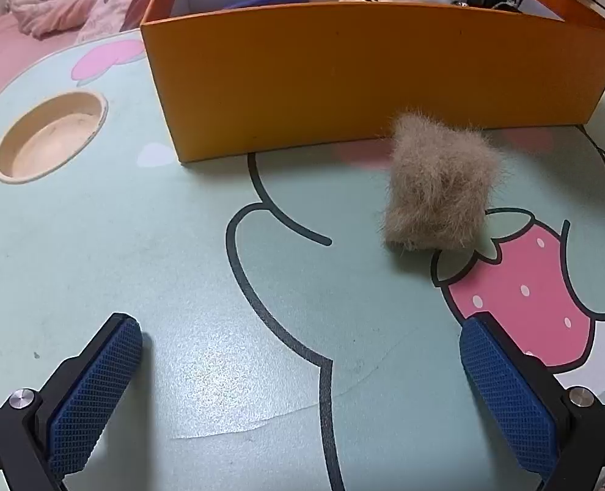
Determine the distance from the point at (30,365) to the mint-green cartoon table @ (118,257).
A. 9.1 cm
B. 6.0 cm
B
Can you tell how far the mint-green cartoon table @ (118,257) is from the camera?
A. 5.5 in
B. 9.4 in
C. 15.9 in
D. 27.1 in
A
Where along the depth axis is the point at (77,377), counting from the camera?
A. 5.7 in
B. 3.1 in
B
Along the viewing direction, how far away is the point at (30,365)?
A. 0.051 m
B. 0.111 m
B
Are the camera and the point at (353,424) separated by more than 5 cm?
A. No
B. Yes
B
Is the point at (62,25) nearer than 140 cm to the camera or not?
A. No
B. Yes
B
